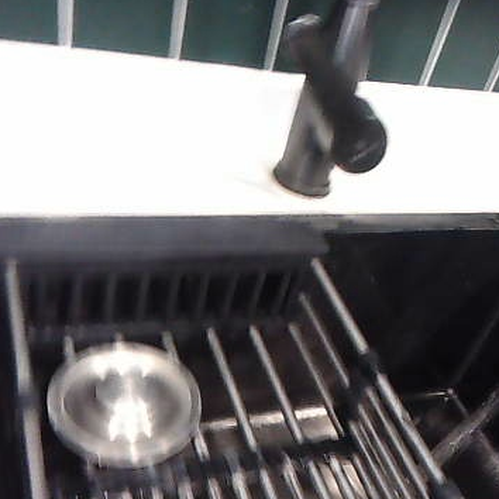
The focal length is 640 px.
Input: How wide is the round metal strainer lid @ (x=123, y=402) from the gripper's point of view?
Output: About 0.084 m
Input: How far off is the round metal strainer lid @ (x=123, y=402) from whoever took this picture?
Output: About 0.367 m
